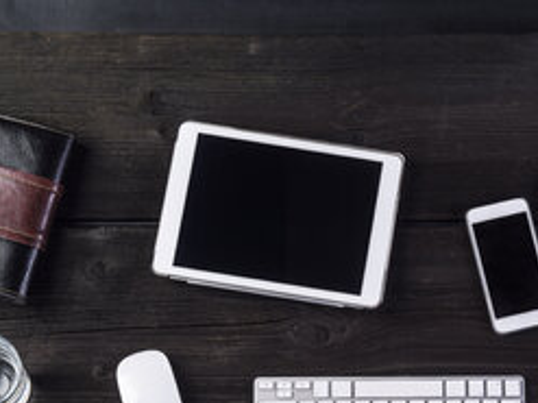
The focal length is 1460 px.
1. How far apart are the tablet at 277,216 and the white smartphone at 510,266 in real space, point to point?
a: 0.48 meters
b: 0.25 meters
b
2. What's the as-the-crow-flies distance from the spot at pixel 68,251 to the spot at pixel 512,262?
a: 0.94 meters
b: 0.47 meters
b
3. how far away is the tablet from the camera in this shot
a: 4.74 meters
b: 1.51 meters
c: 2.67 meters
b
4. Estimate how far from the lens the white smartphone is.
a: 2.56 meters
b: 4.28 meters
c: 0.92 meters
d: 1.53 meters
d
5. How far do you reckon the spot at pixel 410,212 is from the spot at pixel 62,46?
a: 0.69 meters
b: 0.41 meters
b
